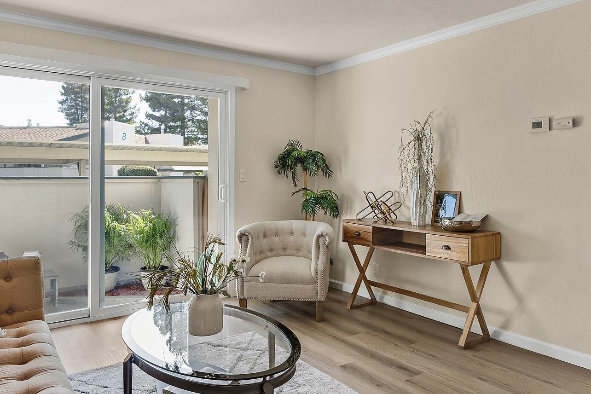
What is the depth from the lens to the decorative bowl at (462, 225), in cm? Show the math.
Opposite edges: (439, 224), (480, 227)
Actual span across the view: about 30.3 cm
Span in the image = sqrt((480 - 439)^2 + (227 - 224)^2) = 41 px
Focal length: about 490 px
Distance = focal length * actual span / span in the image = 490 * 30.3 / 41 = 362.1 cm
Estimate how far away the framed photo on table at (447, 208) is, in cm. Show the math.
Opposite edges: (437, 190), (437, 222)
Actual span across the view: about 26.9 cm
Span in the image = 222 - 190 = 32 px
Distance = focal length * actual span / span in the image = 490 * 26.9 / 32 = 411.9 cm
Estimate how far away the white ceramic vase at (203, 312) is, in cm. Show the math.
Opposite edges: (205, 293), (205, 336)
Actual span across the view: about 21.1 cm
Span in the image = 336 - 293 = 43 px
Distance = focal length * actual span / span in the image = 490 * 21.1 / 43 = 240.4 cm
